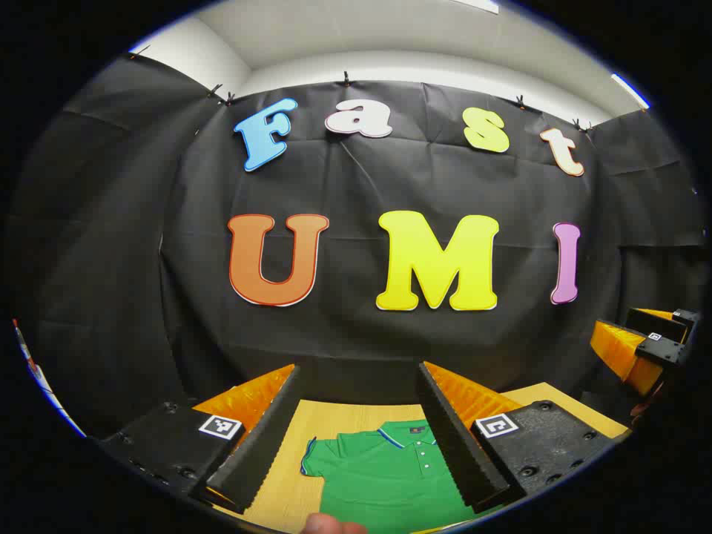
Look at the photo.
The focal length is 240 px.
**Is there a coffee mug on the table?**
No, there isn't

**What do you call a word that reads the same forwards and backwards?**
A palindrome

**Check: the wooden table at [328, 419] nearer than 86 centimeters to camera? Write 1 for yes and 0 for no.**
1

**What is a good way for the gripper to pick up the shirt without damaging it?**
Pinch a fabric edge gently

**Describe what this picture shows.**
A fisheye view shows gripper jaws over a wooden table with a green polo shirt on it, in front of a black cloth backdrop with colorful letters spelling "Fast UMI".

